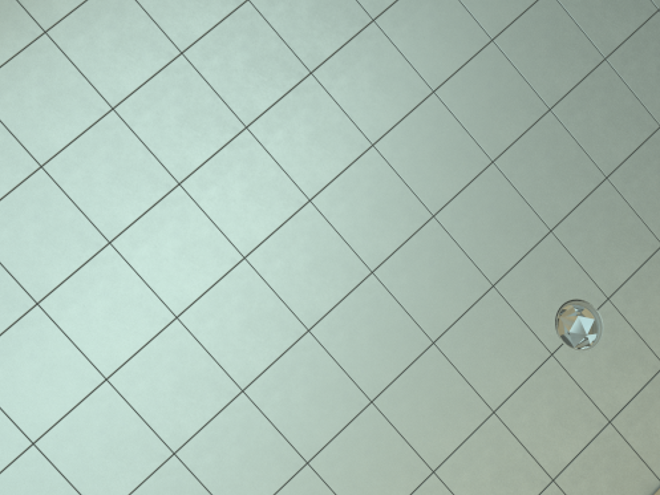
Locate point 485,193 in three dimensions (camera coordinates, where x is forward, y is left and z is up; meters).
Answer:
(4.38, -0.55, 0.17)

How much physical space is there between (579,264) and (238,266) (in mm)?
1285

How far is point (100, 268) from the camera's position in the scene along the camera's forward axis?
380 centimetres

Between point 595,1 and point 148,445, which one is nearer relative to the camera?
point 148,445

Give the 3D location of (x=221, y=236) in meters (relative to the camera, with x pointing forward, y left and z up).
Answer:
(3.98, 0.36, 0.03)

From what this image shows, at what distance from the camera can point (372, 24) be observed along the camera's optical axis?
14.7 feet

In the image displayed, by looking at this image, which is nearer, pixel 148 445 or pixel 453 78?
pixel 148 445

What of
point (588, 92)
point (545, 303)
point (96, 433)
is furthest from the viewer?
point (588, 92)

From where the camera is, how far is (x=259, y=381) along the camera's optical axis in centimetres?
383

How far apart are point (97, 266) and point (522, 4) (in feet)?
6.27

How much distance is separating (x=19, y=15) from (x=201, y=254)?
3.15 feet

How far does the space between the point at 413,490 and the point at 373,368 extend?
17.4 inches

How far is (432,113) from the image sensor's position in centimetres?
443

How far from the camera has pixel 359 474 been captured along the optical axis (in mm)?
3826

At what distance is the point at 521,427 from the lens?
4092 mm

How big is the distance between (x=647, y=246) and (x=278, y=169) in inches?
56.1

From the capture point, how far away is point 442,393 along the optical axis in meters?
4.04

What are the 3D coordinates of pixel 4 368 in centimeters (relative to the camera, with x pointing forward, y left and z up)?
(357, 102, -35)

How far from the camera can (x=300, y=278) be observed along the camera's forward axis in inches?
158

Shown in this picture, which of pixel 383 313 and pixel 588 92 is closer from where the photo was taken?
pixel 383 313

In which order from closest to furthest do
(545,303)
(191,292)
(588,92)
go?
(191,292) < (545,303) < (588,92)

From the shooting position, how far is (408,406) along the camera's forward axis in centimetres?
398

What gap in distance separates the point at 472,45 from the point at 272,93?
2.61 ft
